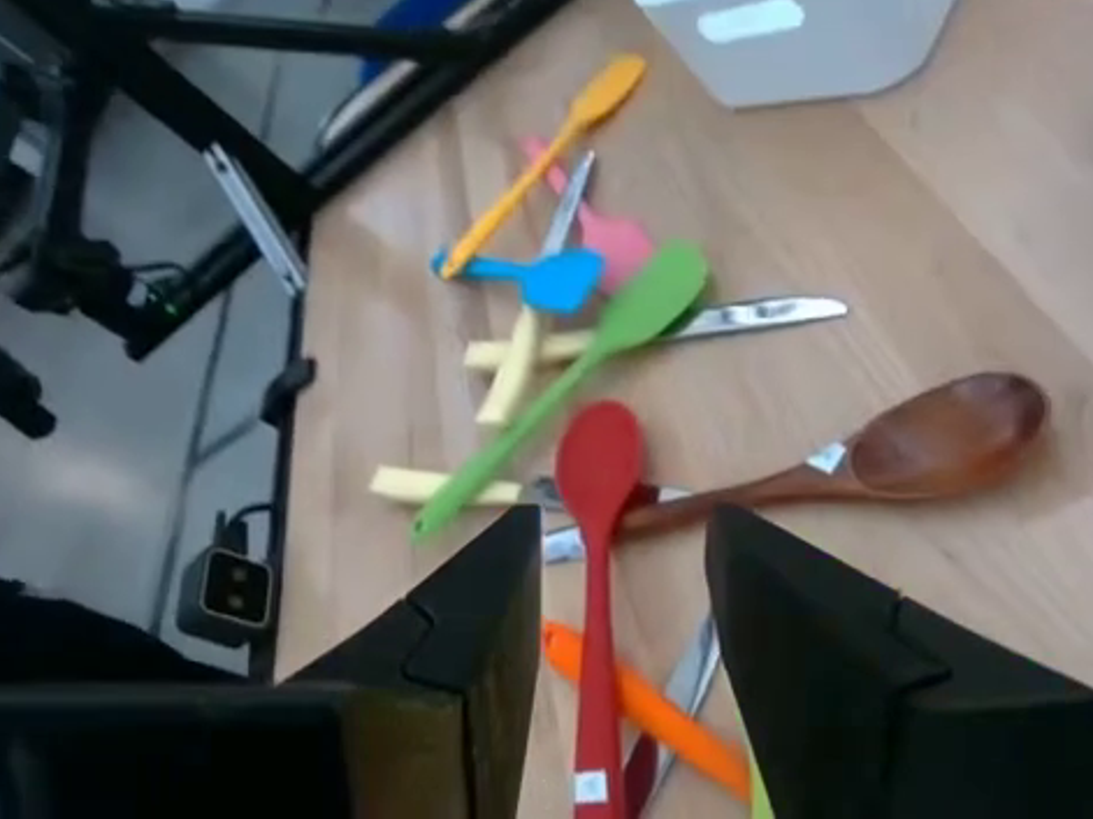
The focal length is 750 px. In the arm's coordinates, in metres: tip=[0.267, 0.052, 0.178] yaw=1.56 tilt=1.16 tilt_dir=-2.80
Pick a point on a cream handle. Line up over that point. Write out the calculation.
Cream handle: at (409, 486)
Going straight down, the gripper lands at: (967, 772)
Gap right in the picture ≈ -0.231 m
Gap up in the picture ≈ 0.175 m
Picture right, in the arm's axes = (cos(yaw), sin(yaw)) = (cos(1.56), sin(1.56)) = (0.011, 1.000)
Picture up, in the arm's axes = (-sin(yaw), cos(yaw)) = (-1.000, 0.011)
Move = gap right × picture right + gap up × picture up = -0.231 × (0.011, 1.000) + 0.175 × (-1.000, 0.011) = (-0.178, -0.229) m
New position = tip + move = (0.267, 0.052) + (-0.178, -0.229) = (0.089, -0.177) m
Length of the move = √((-0.178)² + (-0.229)²) = 0.290 m
Lined up already (within 0.02 m)? 0.290 ≥ 0.02, so no
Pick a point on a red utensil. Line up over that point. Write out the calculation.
Red utensil: at (599, 455)
Going straight down, the gripper lands at: (967, 772)
Gap right in the picture ≈ -0.106 m
Gap up in the picture ≈ 0.145 m
Picture right, in the arm's axes = (cos(yaw), sin(yaw)) = (cos(1.56), sin(1.56)) = (0.011, 1.000)
Picture up, in the arm's axes = (-sin(yaw), cos(yaw)) = (-1.000, 0.011)
Move = gap right × picture right + gap up × picture up = -0.106 × (0.011, 1.000) + 0.145 × (-1.000, 0.011) = (-0.146, -0.104) m
New position = tip + move = (0.267, 0.052) + (-0.146, -0.104) = (0.121, -0.052) m
Length of the move = √((-0.146)² + (-0.104)²) = 0.179 m
Lined up already (within 0.02 m)? 0.179 ≥ 0.02, so no
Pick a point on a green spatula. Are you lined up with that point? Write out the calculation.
Green spatula: at (650, 300)
Going straight down, the gripper lands at: (967, 772)
Gap right in the picture ≈ -0.070 m
Gap up in the picture ≈ 0.223 m
Picture right, in the arm's axes = (cos(yaw), sin(yaw)) = (cos(1.56), sin(1.56)) = (0.011, 1.000)
Picture up, in the arm's axes = (-sin(yaw), cos(yaw)) = (-1.000, 0.011)
Move = gap right × picture right + gap up × picture up = -0.070 × (0.011, 1.000) + 0.223 × (-1.000, 0.011) = (-0.224, -0.068) m
New position = tip + move = (0.267, 0.052) + (-0.224, -0.068) = (0.043, -0.016) m
Length of the move = √((-0.224)² + (-0.068)²) = 0.234 m
Lined up (within 0.02 m)? 0.234 ≥ 0.02, so no
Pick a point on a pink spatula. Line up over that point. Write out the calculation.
Pink spatula: at (616, 237)
Going straight down, the gripper lands at: (967, 772)
Gap right in the picture ≈ -0.089 m
Gap up in the picture ≈ 0.291 m
Picture right, in the arm's axes = (cos(yaw), sin(yaw)) = (cos(1.56), sin(1.56)) = (0.011, 1.000)
Picture up, in the arm's axes = (-sin(yaw), cos(yaw)) = (-1.000, 0.011)
Move = gap right × picture right + gap up × picture up = -0.089 × (0.011, 1.000) + 0.291 × (-1.000, 0.011) = (-0.292, -0.086) m
New position = tip + move = (0.267, 0.052) + (-0.292, -0.086) = (-0.025, -0.034) m
Length of the move = √((-0.292)² + (-0.086)²) = 0.304 m
Lined up already (within 0.02 m)? 0.304 ≥ 0.02, so no
